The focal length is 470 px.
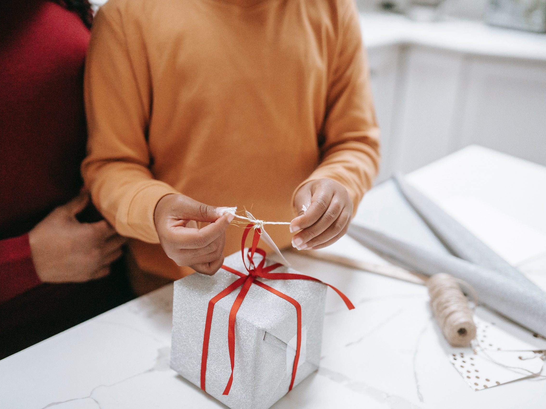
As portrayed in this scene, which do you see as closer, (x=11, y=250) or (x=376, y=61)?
(x=11, y=250)

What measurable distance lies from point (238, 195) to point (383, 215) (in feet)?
1.18

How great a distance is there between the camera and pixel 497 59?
1982 mm

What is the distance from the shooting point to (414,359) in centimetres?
67

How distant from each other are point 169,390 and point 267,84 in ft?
1.63

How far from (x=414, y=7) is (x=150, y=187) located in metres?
2.27

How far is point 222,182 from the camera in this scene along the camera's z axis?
81cm

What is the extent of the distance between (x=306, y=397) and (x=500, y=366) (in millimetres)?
286

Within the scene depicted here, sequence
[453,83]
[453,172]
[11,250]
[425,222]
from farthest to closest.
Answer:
[453,83], [453,172], [425,222], [11,250]

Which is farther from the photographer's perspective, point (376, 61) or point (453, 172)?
point (376, 61)

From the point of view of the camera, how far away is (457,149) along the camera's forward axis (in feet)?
7.40

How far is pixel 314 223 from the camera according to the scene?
631mm

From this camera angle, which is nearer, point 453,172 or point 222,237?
point 222,237

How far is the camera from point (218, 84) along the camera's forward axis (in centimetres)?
77

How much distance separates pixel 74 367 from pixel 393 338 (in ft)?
1.48

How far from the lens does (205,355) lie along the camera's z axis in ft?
1.87

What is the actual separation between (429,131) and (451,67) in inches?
13.1

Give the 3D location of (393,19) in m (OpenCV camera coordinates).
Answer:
(0.65, -1.01, 2.56)

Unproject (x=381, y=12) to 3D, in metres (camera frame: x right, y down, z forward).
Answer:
(0.64, -1.13, 2.76)

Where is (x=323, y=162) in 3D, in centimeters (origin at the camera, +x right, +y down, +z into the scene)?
(9, -8, 87)

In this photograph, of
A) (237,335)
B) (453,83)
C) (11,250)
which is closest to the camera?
(237,335)

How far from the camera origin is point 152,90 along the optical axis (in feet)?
2.52

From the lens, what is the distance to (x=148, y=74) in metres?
0.75
